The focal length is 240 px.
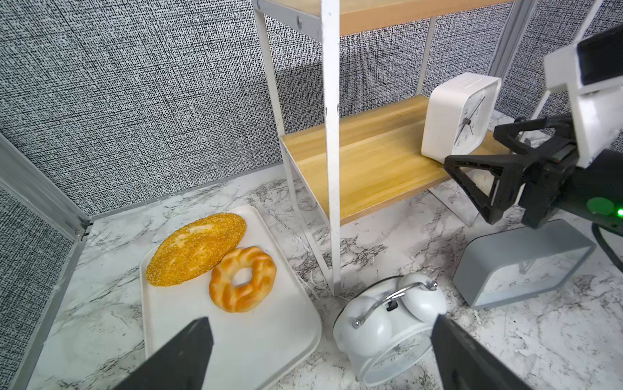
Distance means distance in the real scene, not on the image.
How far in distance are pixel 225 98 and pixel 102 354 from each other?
0.464 metres

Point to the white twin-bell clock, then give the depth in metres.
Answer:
(388, 328), 0.211 metres

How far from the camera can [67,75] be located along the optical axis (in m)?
0.432

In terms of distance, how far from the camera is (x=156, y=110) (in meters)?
0.505

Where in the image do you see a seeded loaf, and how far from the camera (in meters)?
(195, 249), 0.380 meters

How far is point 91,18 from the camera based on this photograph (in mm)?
402

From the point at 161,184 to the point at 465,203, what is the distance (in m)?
0.685

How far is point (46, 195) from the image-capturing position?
495 mm

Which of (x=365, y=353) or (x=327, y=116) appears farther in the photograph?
(x=365, y=353)

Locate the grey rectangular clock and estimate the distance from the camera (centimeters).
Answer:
(519, 267), 26.8 centimeters

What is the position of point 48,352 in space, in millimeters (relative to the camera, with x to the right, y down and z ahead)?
(-367, 205, 338)

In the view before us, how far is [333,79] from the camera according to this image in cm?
16.1

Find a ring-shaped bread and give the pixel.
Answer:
(242, 279)

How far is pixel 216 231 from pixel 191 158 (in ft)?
0.850

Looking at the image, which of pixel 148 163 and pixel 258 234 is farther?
pixel 148 163

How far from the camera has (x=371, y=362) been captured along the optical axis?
21.6cm

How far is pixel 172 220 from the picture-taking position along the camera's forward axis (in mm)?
497

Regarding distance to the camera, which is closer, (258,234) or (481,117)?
(481,117)

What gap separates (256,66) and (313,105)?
162 mm

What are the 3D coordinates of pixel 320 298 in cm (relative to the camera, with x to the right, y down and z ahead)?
(1.5, 14.8, 35.7)

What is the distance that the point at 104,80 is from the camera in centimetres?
45.3
